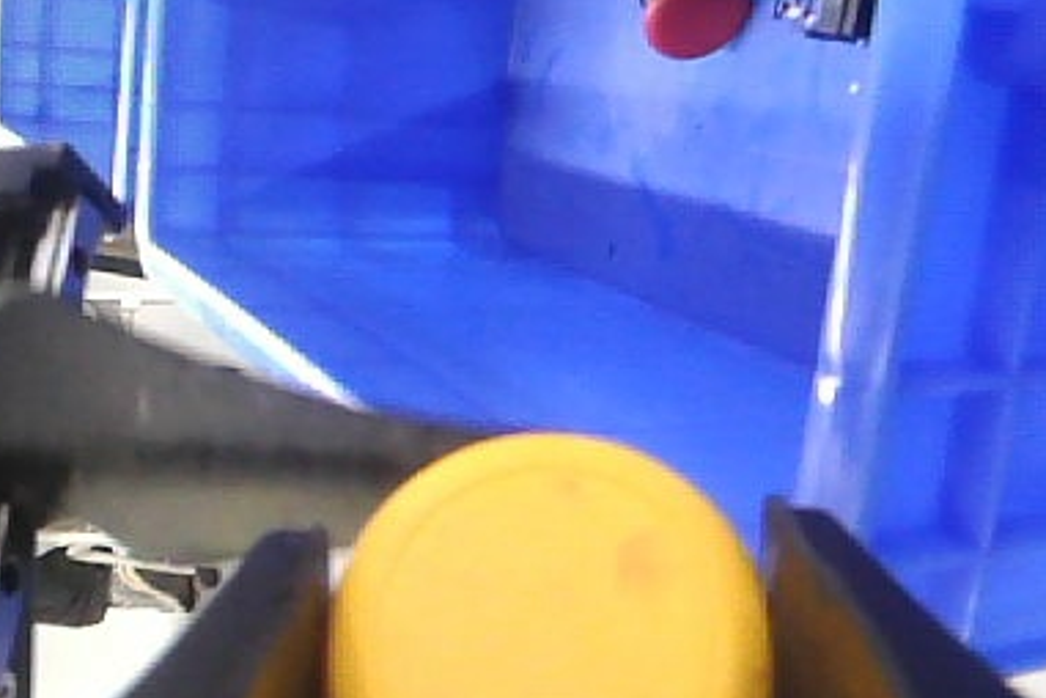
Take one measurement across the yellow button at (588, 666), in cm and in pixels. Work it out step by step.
Actual span ≈ 3.3 cm
Opposite edges: (330, 666), (770, 666)
Span in the image = 770 - 330 = 440 px
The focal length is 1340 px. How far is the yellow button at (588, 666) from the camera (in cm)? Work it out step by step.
Distance from the camera = focal length · actual span / span in the image = 1340 · 3.3 / 440 = 10.1 cm
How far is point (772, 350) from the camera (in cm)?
42.1
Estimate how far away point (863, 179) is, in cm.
18.7
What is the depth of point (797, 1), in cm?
38.9
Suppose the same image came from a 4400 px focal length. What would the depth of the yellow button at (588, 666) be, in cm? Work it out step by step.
Distance from the camera = focal length · actual span / span in the image = 4400 · 3.3 / 440 = 33.0 cm
